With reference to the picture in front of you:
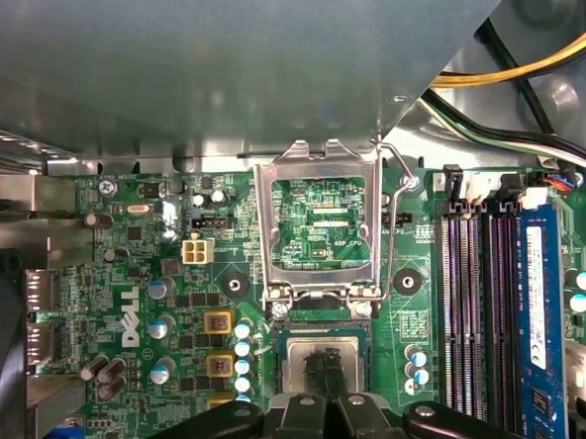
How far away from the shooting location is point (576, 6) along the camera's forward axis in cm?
18.1

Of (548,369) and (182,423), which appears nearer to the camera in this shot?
(182,423)

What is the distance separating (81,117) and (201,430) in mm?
94

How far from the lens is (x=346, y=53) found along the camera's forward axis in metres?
0.077

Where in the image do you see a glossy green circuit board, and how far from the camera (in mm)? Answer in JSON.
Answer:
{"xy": [144, 264], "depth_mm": 174}

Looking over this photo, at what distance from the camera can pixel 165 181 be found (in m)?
0.175

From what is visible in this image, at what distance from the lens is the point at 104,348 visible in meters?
0.173

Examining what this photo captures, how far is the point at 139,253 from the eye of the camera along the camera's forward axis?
0.572 feet

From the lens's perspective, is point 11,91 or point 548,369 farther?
point 548,369

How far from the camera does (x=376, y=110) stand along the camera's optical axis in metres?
0.115

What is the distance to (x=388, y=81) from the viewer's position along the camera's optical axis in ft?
0.301

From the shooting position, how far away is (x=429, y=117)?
0.180m

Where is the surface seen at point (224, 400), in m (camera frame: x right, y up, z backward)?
(-0.029, -0.076, -0.163)

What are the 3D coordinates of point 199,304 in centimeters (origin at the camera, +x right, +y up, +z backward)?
(-4.1, -3.7, -17.2)

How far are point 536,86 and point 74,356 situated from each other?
0.246 metres

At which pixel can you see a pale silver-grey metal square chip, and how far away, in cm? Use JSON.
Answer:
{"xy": [304, 357], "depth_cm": 16.5}

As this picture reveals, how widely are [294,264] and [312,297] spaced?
0.016m

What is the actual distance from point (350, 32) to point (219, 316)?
5.07 inches

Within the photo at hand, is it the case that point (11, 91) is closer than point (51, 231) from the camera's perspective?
Yes
